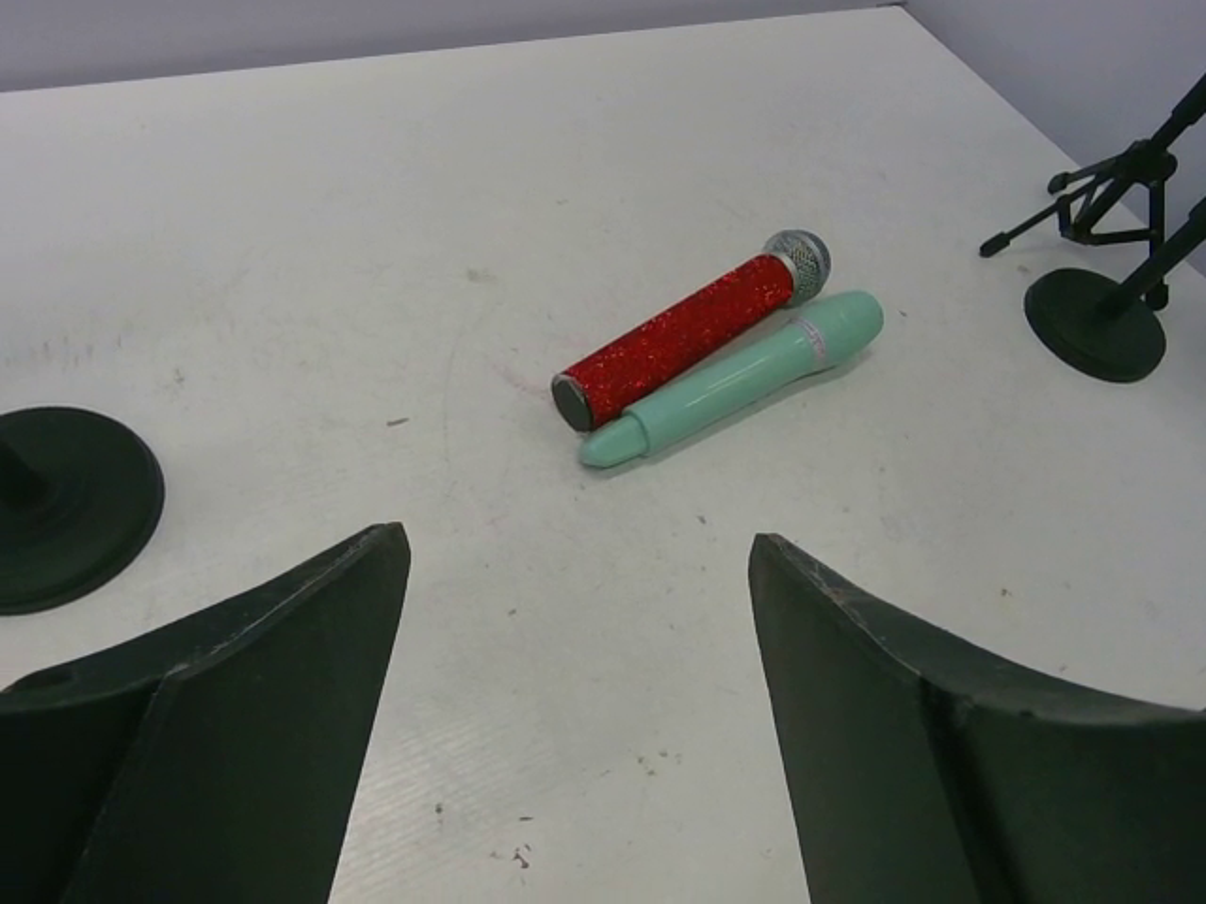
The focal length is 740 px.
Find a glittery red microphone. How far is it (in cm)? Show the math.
Location: (788, 272)
Opposite edges: (677, 304), (707, 353)
Size in pixels = √((707 − 677)² + (353 − 304)²) = 57 px
Actual size ≈ 3.7 cm
Depth = focal length × actual size / size in pixels = 740 × 3.7 / 57 = 48.0 cm
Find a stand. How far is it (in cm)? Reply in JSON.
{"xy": [81, 481], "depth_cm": 36.1}
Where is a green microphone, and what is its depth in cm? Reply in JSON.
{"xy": [835, 328], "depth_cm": 47.9}
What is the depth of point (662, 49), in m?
0.691
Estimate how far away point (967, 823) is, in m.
0.062
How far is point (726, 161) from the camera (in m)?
0.618
